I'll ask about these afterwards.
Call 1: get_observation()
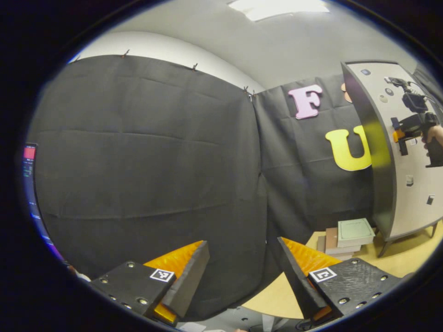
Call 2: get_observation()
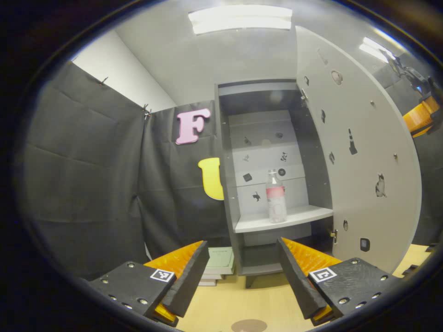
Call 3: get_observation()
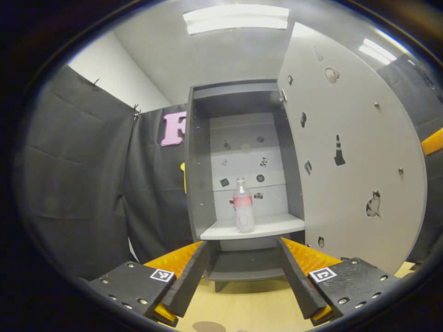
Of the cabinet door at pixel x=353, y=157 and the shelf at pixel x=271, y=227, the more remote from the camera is the shelf.
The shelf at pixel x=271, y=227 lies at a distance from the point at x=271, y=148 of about 46.6 cm.
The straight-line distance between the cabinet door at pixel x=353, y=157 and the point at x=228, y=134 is 68.0 cm.
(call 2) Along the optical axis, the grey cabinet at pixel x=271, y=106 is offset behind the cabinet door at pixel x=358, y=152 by 48.2 cm.
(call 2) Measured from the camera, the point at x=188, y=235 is 91.6 cm away.
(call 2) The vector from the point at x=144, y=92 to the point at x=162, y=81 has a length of 60.4 cm.
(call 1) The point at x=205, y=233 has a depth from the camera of 68.3 cm.
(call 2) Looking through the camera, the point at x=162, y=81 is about 199.9 cm away.
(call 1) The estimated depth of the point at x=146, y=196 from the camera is 55.5 cm.
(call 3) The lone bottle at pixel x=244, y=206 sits 45.2 cm from the camera.
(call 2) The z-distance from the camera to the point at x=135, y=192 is 101.9 cm.
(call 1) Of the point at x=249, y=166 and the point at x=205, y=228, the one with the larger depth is the point at x=249, y=166.
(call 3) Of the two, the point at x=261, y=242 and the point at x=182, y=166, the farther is the point at x=182, y=166.
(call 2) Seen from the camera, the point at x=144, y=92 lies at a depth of 161.3 cm.
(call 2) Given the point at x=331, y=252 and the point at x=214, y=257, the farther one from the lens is the point at x=214, y=257.
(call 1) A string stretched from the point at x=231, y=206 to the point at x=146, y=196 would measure 49.0 cm.
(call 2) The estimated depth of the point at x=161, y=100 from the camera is 202.3 cm.
